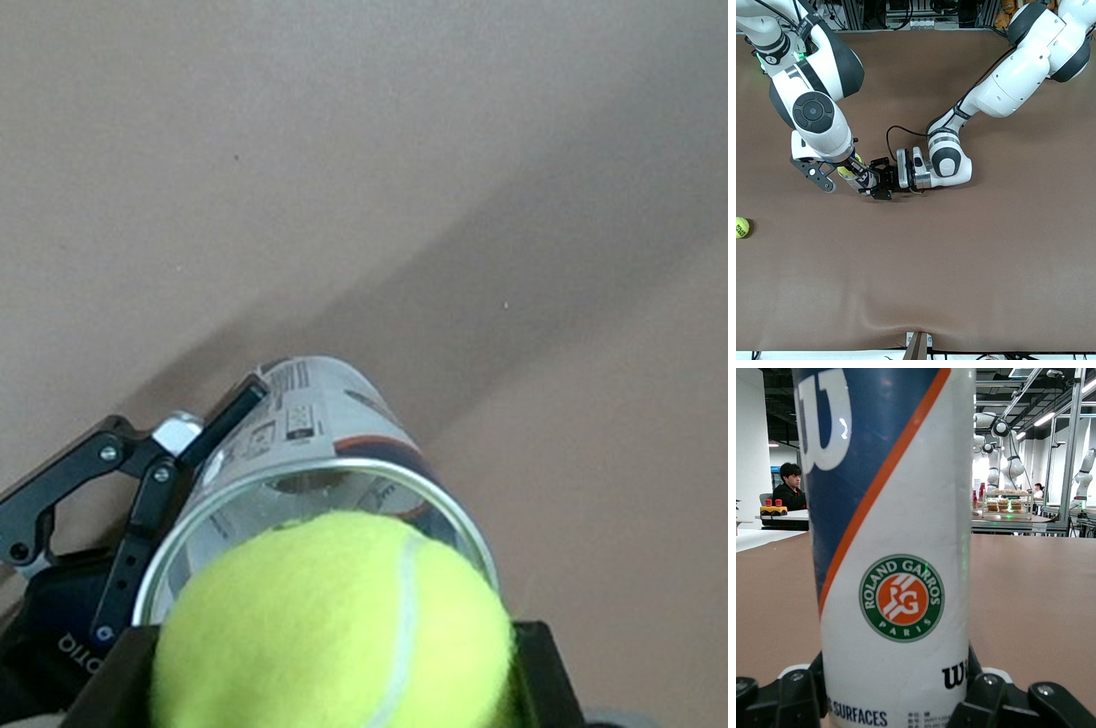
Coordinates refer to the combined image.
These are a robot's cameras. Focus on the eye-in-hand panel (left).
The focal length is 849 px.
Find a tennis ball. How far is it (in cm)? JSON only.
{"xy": [330, 691], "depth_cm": 11.9}
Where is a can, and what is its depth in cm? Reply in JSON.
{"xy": [304, 455], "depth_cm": 19.2}
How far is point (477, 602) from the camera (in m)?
0.139
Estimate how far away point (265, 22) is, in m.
0.339
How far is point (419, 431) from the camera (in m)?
0.380
